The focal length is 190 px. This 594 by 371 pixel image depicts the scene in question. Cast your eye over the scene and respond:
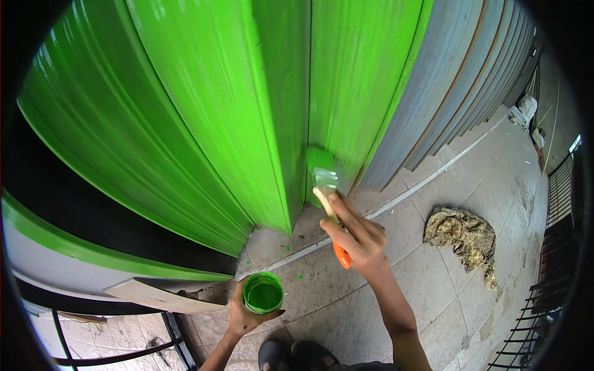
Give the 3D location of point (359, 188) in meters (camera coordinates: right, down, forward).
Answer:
(0.215, -0.013, 0.607)

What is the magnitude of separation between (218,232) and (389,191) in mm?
553

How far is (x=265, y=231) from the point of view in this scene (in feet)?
1.824

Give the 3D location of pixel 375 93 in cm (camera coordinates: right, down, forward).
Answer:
(9.5, -11.7, 19.0)

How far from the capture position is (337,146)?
30.3 centimetres

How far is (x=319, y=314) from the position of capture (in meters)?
0.476

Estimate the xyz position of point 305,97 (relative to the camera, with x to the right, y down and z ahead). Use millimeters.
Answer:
(15, -128, 234)

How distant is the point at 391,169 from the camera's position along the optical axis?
0.481 meters

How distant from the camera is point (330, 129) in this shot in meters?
0.276

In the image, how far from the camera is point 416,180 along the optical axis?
0.618 m

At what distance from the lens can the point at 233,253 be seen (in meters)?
0.450

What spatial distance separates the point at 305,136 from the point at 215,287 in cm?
51.7

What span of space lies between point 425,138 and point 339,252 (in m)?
0.455

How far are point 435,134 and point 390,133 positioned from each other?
0.689ft

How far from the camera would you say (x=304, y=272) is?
0.534 m

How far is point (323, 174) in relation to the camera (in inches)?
11.47
